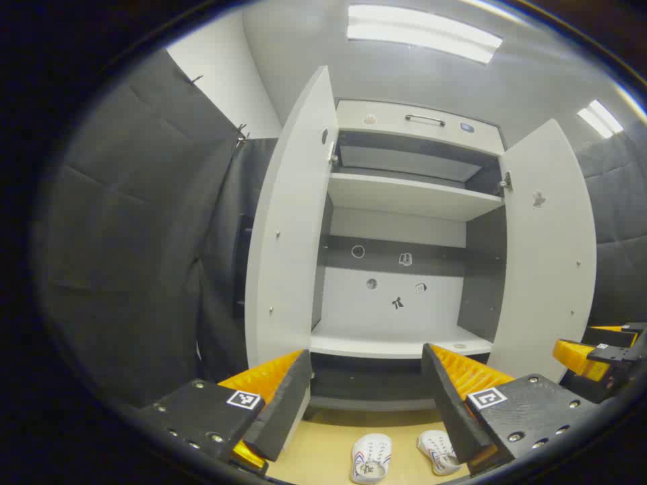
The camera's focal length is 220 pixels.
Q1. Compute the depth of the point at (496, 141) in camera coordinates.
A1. 17.3 inches

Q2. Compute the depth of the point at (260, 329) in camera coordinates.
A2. 8.3 inches

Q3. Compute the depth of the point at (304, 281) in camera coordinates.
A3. 14.9 inches

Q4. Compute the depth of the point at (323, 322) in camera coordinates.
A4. 24.2 inches

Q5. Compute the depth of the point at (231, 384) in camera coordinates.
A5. 3.4 inches

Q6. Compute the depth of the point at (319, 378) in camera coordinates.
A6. 21.4 inches

